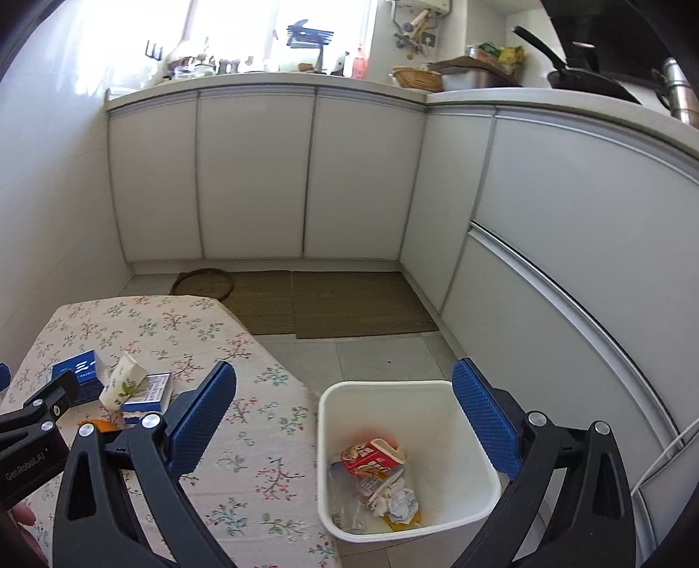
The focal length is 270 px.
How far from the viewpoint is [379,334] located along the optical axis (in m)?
0.854

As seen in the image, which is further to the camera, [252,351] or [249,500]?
[252,351]

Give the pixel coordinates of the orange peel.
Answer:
(102, 425)

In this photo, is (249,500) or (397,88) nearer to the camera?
(249,500)

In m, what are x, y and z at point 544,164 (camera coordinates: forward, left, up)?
(0.384, -0.399, 0.248)

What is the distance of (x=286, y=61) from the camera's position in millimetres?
892

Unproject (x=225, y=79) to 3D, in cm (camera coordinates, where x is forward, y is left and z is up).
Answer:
(61.3, 38.7, 68.0)

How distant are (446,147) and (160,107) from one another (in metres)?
0.978

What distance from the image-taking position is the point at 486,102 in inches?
19.23

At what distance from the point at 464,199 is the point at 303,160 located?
537 millimetres

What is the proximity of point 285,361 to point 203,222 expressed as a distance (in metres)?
0.599

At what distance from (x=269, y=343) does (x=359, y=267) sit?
1.747 feet

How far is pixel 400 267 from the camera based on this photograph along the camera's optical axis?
3.882ft

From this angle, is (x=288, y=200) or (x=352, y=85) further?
(x=288, y=200)

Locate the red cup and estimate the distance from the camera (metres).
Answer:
[371, 459], 0.397 metres

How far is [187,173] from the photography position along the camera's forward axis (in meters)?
0.767

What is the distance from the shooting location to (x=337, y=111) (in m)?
0.764

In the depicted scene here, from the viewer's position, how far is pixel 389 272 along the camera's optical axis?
119.4cm

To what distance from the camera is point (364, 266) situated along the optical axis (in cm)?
114.7
